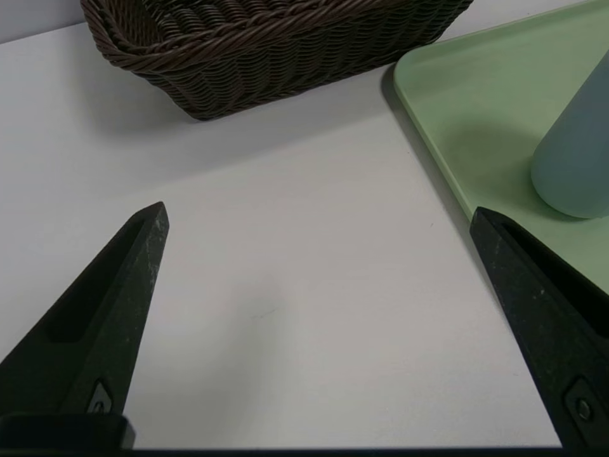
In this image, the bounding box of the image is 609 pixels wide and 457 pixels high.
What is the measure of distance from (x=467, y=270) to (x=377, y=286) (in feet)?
0.200

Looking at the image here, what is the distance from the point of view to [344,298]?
0.878 feet

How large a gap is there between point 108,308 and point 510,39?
15.77 inches

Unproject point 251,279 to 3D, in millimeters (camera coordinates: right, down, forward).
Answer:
(-36, 35, 275)

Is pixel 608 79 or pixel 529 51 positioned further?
pixel 529 51

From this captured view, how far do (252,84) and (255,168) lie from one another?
62 millimetres

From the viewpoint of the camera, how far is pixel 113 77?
0.363m

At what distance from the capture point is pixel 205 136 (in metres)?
0.330

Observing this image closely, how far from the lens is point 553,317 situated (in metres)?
0.086

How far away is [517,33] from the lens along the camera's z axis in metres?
0.363

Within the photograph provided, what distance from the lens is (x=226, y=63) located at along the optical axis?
0.263m

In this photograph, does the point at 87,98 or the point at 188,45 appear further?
the point at 87,98

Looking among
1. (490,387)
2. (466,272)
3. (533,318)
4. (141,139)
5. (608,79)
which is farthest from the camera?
(141,139)

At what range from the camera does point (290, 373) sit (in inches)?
9.74

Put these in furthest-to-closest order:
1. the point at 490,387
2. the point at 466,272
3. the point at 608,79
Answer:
1. the point at 466,272
2. the point at 490,387
3. the point at 608,79

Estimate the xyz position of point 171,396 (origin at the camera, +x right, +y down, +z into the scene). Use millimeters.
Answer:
(-81, 102, 243)

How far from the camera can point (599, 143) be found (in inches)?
8.89

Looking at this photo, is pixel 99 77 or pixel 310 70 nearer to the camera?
pixel 310 70

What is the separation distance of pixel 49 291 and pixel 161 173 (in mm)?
116

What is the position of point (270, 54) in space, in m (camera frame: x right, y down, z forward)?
(-0.023, -0.117, 0.275)

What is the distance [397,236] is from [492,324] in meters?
0.081

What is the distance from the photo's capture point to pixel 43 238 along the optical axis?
0.293m

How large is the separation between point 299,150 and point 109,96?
181 millimetres
